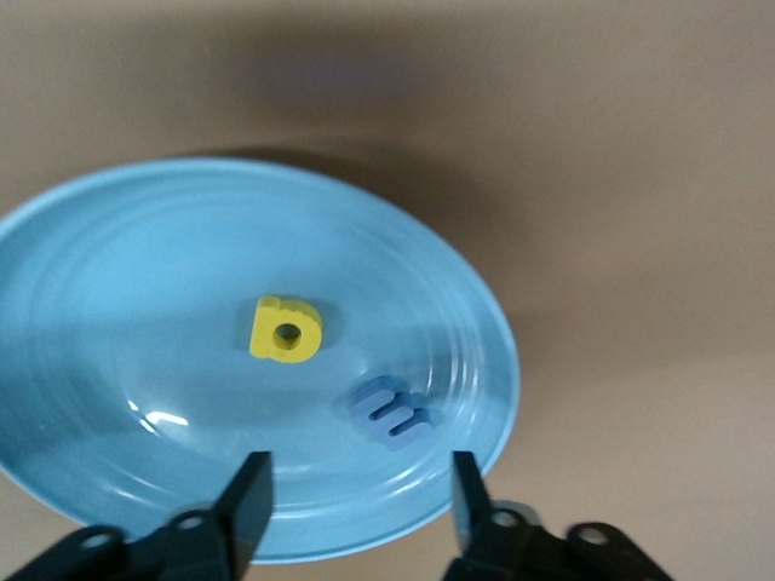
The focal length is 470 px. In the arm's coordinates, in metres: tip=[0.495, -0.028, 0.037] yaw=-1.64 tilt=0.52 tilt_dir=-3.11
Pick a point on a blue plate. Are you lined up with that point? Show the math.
Blue plate: at (138, 266)
Going straight down, the gripper lands at: (360, 395)
Gap right in the picture ~ -0.072 m
Gap up in the picture ~ 0.064 m
Picture right, in the arm's axes = (cos(yaw), sin(yaw)) = (cos(-1.64), sin(-1.64)) = (-0.069, -0.998)
Picture up, in the arm's axes = (-sin(yaw), cos(yaw)) = (0.998, -0.069)
Move = gap right * picture right + gap up * picture up = -0.072 * (-0.069, -0.998) + 0.064 * (0.998, -0.069) = (0.069, 0.067) m
Goal = tip + move = (0.495, -0.028) + (0.069, 0.067) = (0.564, 0.039) m
Distance to move = sqrt(0.069**2 + 0.067**2) = 0.096 m
Lined up (within 0.02 m)? 0.096 >= 0.02, so no
